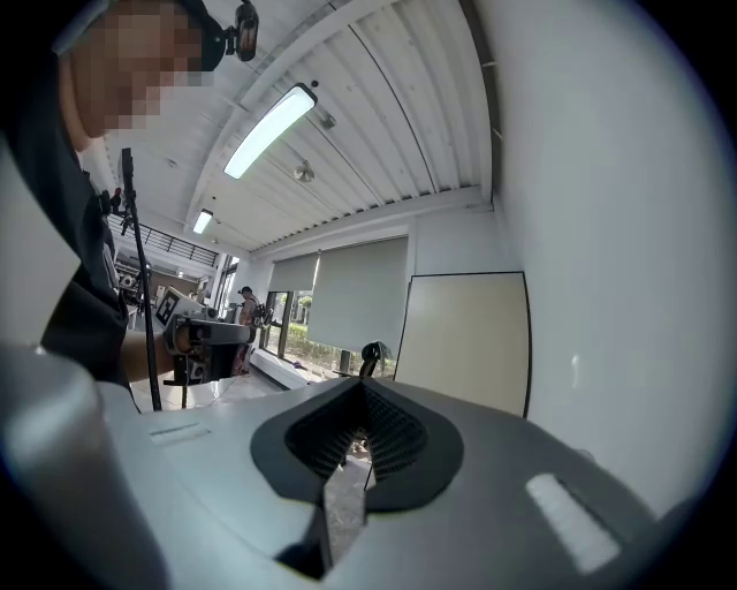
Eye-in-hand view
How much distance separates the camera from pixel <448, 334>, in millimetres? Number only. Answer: 1179
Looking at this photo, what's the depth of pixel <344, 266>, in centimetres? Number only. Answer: 283.9
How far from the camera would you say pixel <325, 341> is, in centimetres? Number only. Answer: 263.2
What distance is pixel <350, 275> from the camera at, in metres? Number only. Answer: 2.717
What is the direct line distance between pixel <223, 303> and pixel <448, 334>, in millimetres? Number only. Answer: 6156
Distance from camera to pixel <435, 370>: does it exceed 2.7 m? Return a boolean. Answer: false
